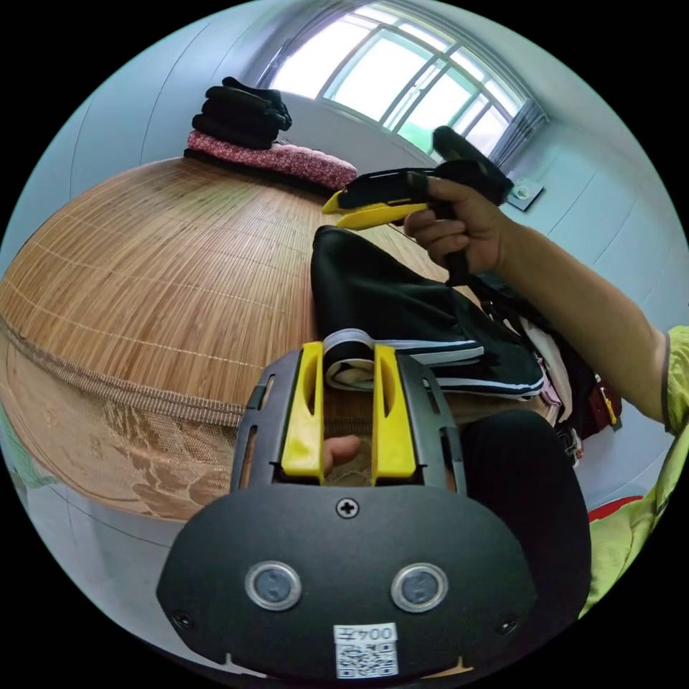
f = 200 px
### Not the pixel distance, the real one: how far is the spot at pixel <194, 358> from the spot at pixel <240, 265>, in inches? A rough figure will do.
Roughly 6 inches in a straight line.

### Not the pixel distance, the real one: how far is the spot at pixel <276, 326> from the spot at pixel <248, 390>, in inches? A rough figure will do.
Roughly 3 inches in a straight line.

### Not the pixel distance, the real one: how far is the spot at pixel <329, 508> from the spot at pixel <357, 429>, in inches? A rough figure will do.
Roughly 6 inches in a straight line.

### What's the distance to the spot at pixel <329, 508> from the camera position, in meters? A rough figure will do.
It's about 0.04 meters away.

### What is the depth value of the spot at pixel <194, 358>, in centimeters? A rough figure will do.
14 centimeters or so.

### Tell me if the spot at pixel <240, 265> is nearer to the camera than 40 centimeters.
yes

